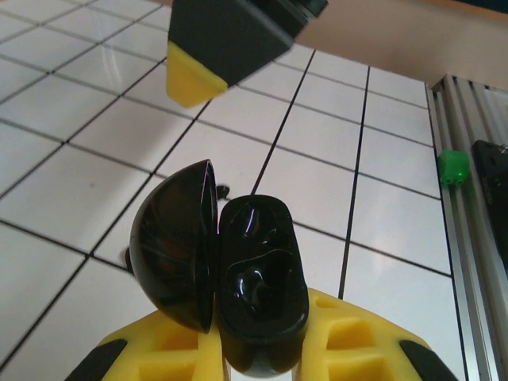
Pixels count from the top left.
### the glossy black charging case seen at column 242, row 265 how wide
4.5 cm

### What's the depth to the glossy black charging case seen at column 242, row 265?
7.5 cm

